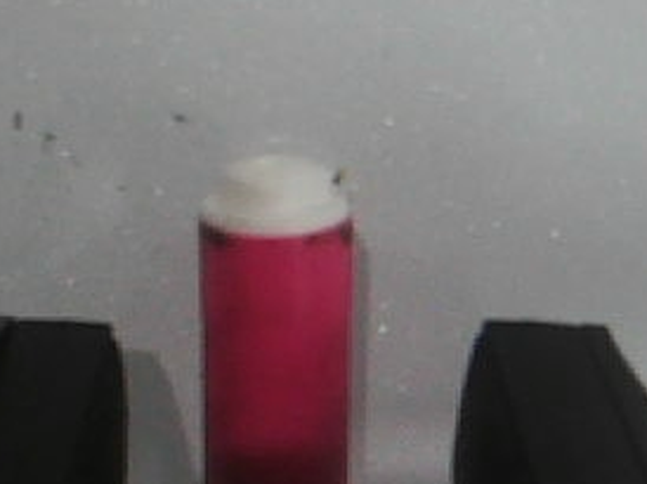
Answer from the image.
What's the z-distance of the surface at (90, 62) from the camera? 11.8 centimeters
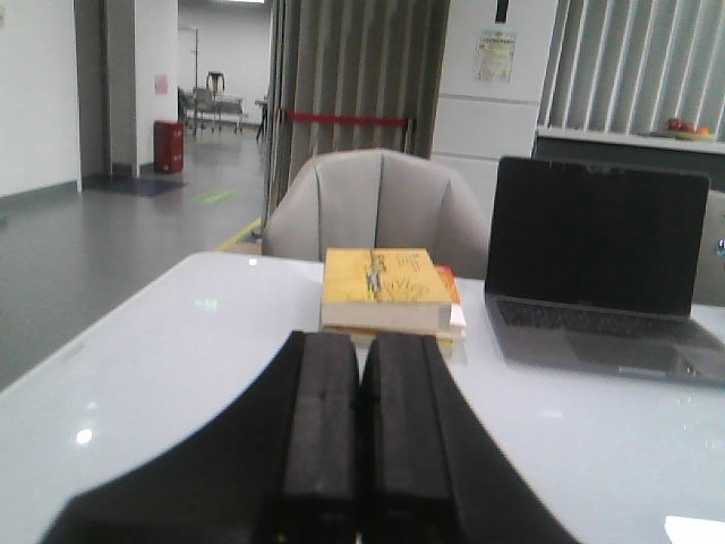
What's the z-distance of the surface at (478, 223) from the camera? 112.1 centimeters
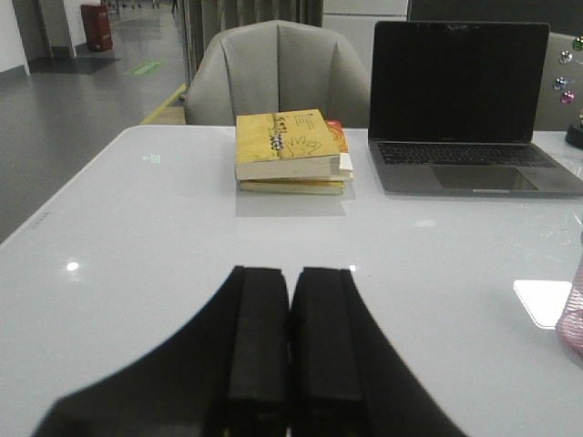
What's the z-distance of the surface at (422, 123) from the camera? 82.3 centimeters
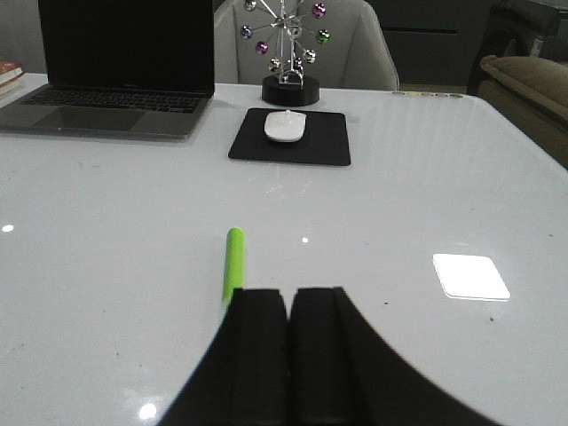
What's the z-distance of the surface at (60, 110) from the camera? 68.5 centimeters
